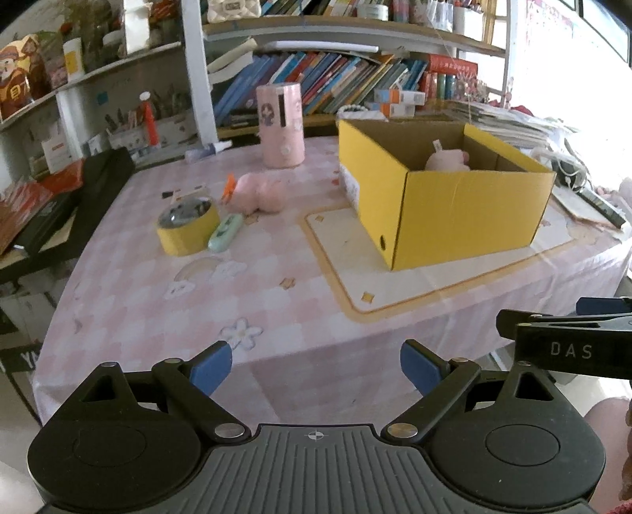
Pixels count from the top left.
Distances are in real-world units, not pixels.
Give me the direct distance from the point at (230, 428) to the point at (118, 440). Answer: 28 millimeters
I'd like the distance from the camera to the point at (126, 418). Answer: 56 millimeters
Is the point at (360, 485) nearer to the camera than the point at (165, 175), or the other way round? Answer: The point at (360, 485)
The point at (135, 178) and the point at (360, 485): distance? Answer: 755 millimeters
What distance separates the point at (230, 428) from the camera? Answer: 60 millimeters
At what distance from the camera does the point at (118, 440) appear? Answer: 48 millimeters
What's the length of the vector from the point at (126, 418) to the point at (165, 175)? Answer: 647 millimeters
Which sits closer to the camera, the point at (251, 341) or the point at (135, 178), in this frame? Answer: The point at (251, 341)
